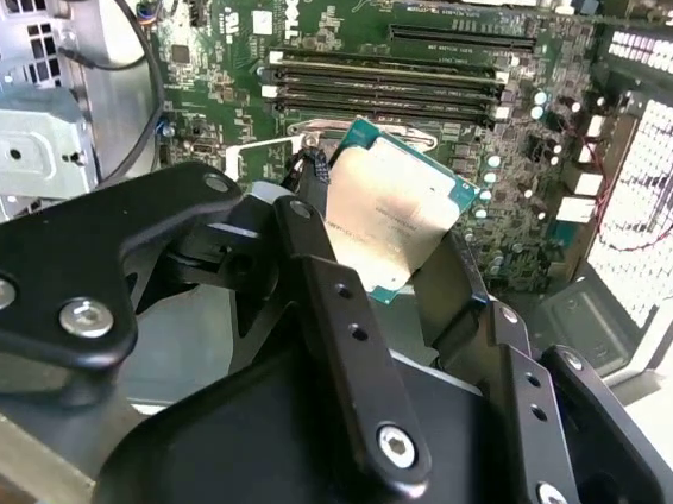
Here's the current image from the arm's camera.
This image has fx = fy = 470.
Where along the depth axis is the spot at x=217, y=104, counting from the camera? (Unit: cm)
31.9 cm.
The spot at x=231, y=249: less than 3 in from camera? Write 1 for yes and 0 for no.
0
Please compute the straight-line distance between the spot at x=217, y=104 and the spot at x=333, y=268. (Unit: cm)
25.9 cm.
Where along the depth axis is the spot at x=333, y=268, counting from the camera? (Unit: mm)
95 mm.
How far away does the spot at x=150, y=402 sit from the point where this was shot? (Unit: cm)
25.8 cm.
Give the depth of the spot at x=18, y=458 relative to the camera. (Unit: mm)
61 mm.
